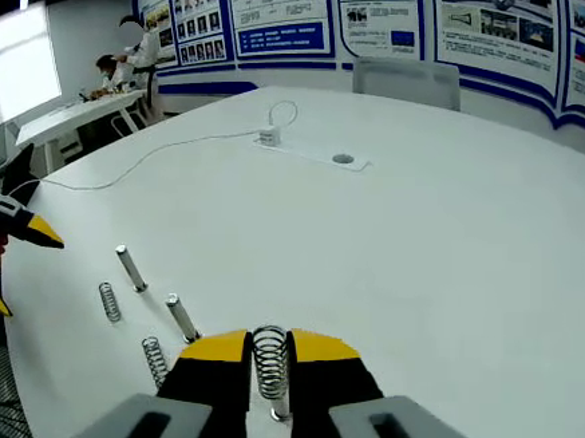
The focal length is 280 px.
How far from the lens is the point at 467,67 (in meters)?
1.481

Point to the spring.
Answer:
(269, 359)

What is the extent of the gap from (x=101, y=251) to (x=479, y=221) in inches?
20.78

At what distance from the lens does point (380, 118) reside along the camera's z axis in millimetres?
716

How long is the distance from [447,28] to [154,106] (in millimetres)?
2519

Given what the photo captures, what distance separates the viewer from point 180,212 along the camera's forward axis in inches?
15.56

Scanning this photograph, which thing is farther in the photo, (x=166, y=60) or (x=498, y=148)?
(x=166, y=60)

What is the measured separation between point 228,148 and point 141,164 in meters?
0.206

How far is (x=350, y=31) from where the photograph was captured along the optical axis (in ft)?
6.037

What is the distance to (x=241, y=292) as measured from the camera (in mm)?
272

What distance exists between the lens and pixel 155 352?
0.691 feet

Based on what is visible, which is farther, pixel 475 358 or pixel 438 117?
pixel 438 117

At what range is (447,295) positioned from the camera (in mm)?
247

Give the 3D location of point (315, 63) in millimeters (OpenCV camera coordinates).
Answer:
(221, -1356, 2205)

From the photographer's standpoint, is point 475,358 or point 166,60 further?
point 166,60

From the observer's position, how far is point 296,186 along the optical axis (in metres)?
0.433

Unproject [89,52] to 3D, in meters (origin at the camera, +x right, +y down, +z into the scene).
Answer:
(-3.170, -2.570, 2.980)

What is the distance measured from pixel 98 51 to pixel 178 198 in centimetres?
470.8
